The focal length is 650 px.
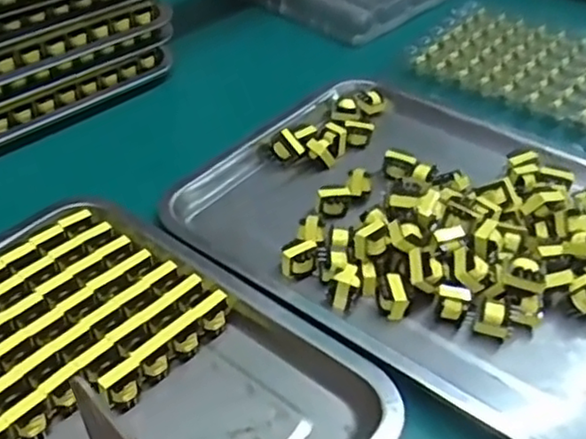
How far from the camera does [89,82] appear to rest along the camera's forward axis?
1.986 feet

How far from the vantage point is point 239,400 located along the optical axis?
382 millimetres

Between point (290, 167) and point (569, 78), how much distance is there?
0.998 ft

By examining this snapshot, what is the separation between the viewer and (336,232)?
1.576ft

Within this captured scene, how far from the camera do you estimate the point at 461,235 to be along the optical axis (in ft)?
1.516

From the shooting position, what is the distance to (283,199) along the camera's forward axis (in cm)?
54.4

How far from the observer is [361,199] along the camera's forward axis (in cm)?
53.5

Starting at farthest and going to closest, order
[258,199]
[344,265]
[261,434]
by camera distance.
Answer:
[258,199]
[344,265]
[261,434]

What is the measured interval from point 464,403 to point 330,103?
1.083 ft

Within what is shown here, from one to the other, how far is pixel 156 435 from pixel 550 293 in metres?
0.277

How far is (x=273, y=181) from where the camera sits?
0.557 metres

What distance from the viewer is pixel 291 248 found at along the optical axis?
0.462 metres

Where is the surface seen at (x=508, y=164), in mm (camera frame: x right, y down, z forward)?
(169, -45, 561)

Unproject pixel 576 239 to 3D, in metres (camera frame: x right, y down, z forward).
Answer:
(0.187, 0.013, 0.477)

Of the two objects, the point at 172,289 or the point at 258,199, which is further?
the point at 258,199

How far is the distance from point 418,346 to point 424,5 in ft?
1.660

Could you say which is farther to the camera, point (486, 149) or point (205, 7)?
point (205, 7)

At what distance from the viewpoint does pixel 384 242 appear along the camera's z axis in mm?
459

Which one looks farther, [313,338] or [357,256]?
[357,256]

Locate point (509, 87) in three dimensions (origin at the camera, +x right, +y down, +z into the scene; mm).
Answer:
(201, -127, 665)

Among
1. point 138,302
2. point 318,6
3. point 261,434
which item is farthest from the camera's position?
point 318,6

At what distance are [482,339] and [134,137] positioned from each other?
0.680m

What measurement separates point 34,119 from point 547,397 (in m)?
0.458
